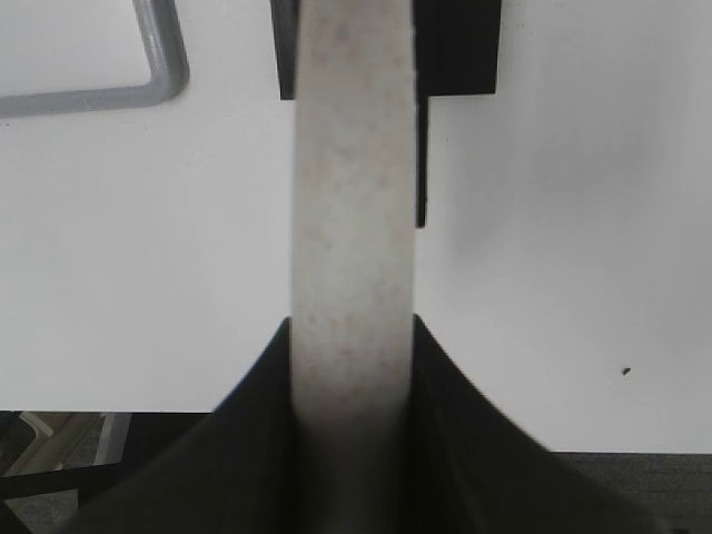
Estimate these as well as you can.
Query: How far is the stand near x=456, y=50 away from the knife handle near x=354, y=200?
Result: 14.0 cm
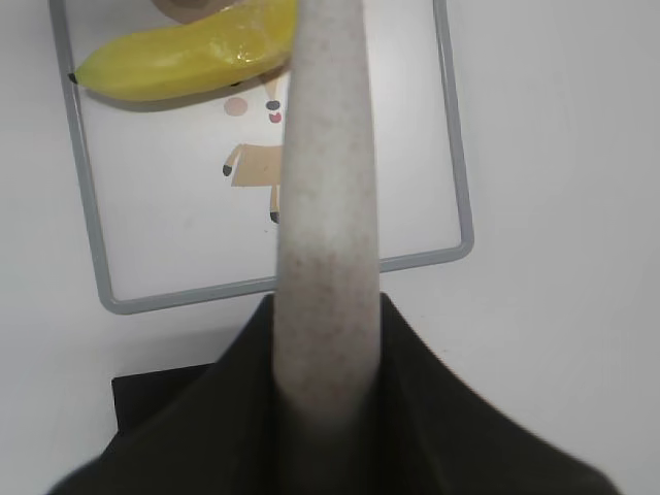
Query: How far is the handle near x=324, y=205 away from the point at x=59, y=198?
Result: 26.5 cm
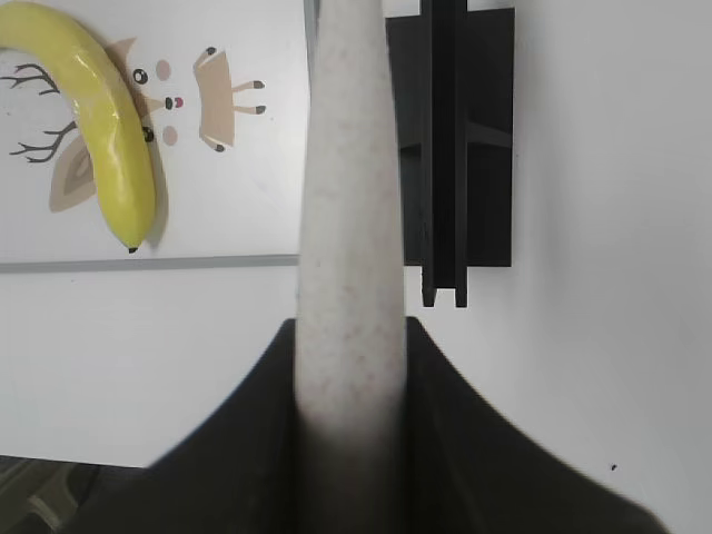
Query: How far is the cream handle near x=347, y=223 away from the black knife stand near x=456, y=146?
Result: 15.7 cm
